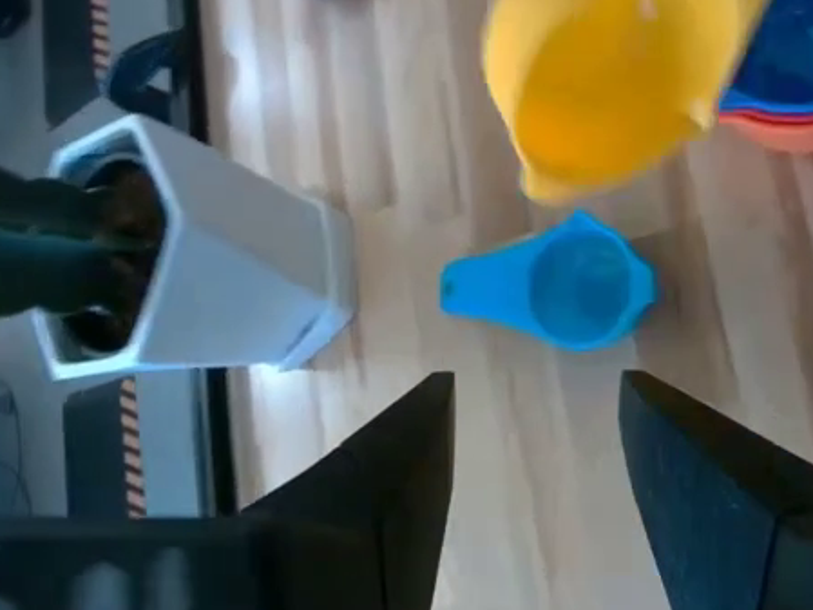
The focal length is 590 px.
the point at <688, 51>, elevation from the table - 12.3 cm
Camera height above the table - 29.3 cm
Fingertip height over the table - 19.3 cm
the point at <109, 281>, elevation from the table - 13.9 cm
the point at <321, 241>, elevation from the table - 2.7 cm
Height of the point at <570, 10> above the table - 16.1 cm
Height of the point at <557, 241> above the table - 2.7 cm
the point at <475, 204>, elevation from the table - 0.0 cm
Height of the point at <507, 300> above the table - 2.6 cm
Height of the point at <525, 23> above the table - 16.5 cm
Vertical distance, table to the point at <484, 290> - 2.1 cm
